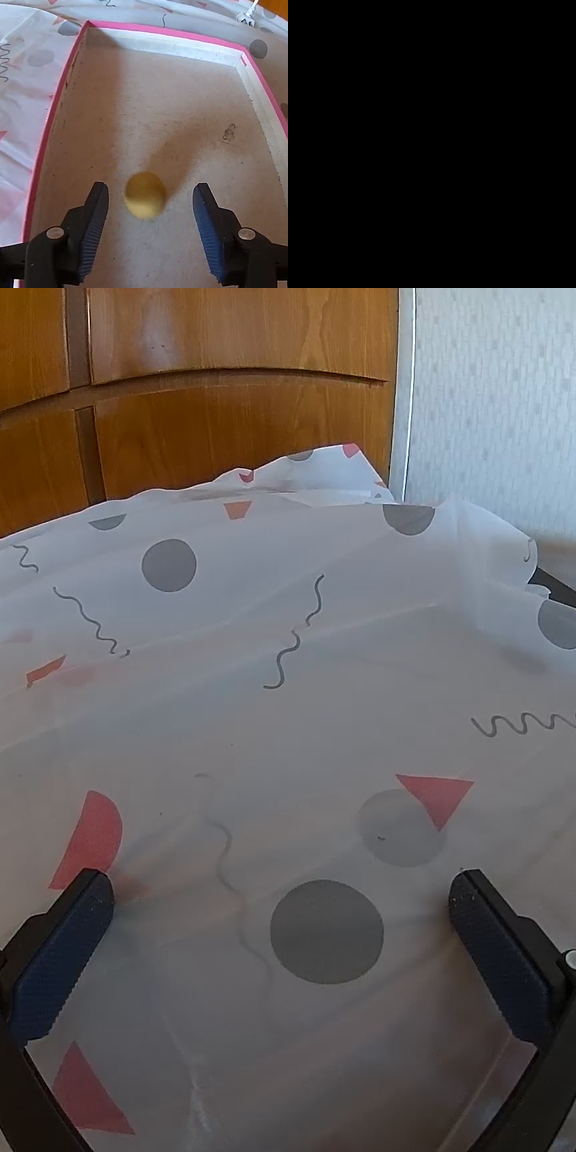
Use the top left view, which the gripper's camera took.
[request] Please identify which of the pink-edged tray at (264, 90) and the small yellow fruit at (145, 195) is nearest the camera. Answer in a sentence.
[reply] Between the small yellow fruit at (145, 195) and the pink-edged tray at (264, 90), the nearer to the camera turns out to be the small yellow fruit.
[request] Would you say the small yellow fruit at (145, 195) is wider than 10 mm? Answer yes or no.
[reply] yes
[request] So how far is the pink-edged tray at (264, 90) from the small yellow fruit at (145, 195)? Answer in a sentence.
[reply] The actual distance between the pink-edged tray at (264, 90) and the small yellow fruit at (145, 195) is close to 160 mm.
